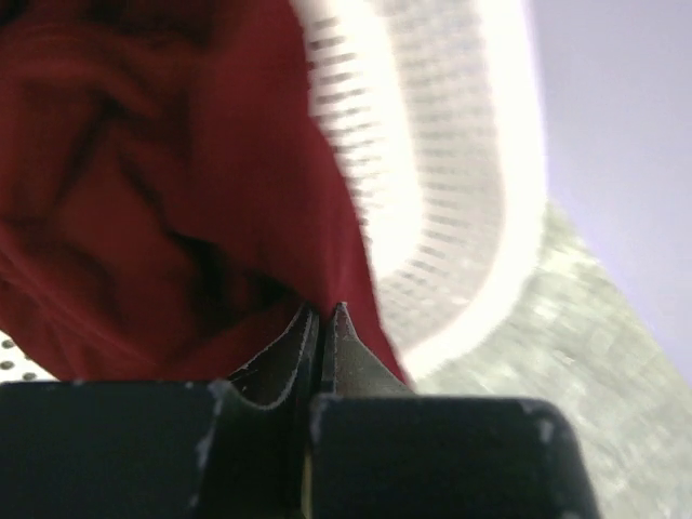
Check whether the distance from the camera to the spot at <340, 388> exceeds 5 cm. Write 1 for yes and 0 for no. 1
Tell me the distance from the viewpoint to the spot at <380, 132>. Roughly is fine. It's about 29 cm away.
If I'm looking through this camera, how far away is the spot at <438, 160>? Roughly is fine. The spot at <438, 160> sits about 28 cm away.
Which one's nearer, the spot at <65, 189> or the spot at <22, 321>? The spot at <65, 189> is nearer the lens.
Give the depth of the spot at <193, 283> relative to the camera. Roughly is fine. About 20 cm.
